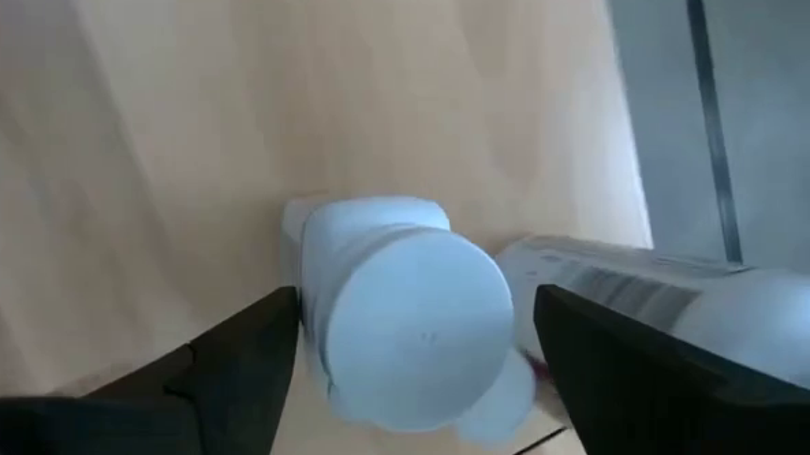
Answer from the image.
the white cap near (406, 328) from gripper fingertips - 0.024 metres
